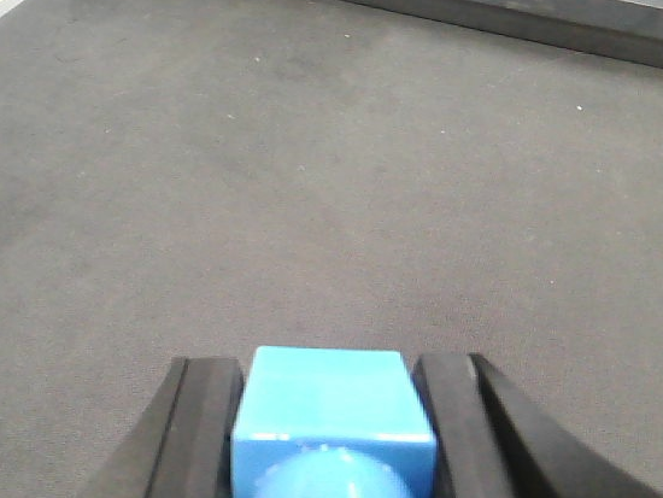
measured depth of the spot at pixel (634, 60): 78.5 centimeters.
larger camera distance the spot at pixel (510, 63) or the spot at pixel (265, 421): The spot at pixel (510, 63).
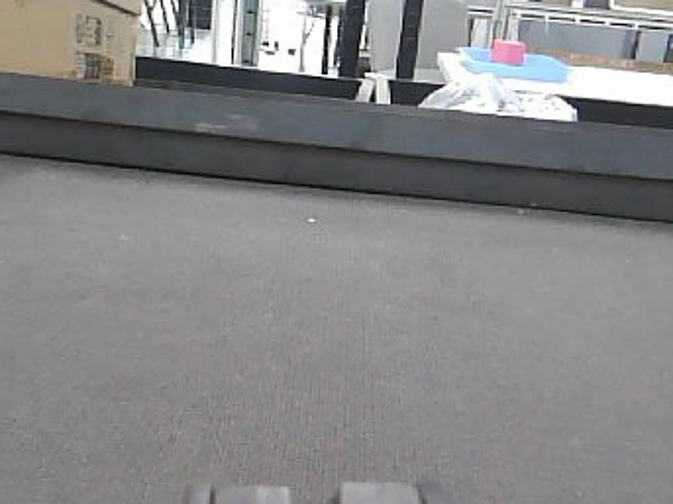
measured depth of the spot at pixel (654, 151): 93.0 centimeters.
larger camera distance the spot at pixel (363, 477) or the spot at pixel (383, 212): The spot at pixel (383, 212).
